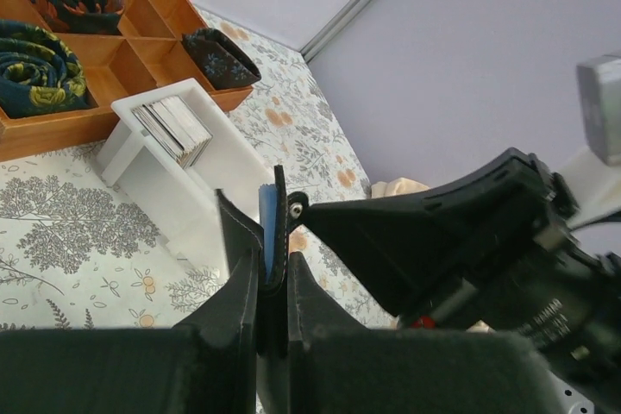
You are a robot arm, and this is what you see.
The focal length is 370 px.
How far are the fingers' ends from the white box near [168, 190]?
210 mm.

